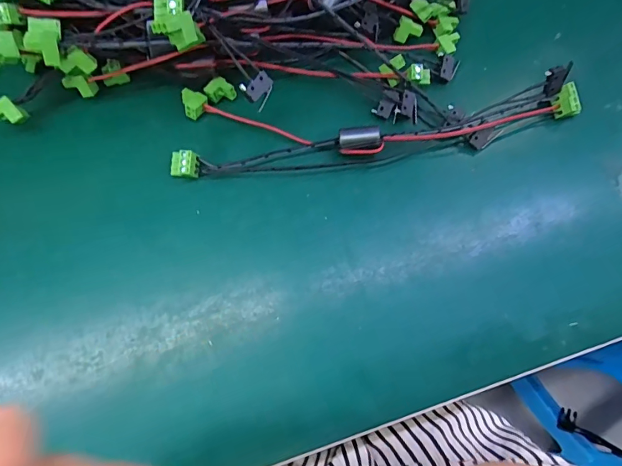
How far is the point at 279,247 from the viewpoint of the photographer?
0.288 meters

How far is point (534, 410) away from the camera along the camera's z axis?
0.904m

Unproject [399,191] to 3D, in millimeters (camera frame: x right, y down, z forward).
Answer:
(62, -29, 306)

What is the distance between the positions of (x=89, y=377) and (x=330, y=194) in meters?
0.189

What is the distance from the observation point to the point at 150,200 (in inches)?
11.63

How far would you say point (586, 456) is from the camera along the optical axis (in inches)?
34.41

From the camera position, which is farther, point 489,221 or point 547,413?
point 547,413

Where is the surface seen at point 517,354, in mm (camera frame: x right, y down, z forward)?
(130, 77, 276)

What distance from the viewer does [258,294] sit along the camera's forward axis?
28.1 cm

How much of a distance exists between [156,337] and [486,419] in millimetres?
362

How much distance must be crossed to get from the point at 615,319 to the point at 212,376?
260 mm

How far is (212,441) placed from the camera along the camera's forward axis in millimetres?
251

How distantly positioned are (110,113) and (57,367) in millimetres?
175

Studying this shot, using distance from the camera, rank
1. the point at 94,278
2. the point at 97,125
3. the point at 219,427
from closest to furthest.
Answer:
1. the point at 219,427
2. the point at 94,278
3. the point at 97,125

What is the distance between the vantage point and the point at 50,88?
0.311 m

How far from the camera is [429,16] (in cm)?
32.3

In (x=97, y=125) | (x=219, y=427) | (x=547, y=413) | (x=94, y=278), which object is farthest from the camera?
(x=547, y=413)

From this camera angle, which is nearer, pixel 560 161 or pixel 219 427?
pixel 219 427

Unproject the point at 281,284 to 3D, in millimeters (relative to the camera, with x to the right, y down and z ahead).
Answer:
(-19, 33, 282)

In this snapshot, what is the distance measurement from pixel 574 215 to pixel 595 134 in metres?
0.070

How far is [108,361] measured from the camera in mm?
266

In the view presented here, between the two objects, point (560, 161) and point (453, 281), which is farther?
point (560, 161)

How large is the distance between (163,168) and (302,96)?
0.112 metres
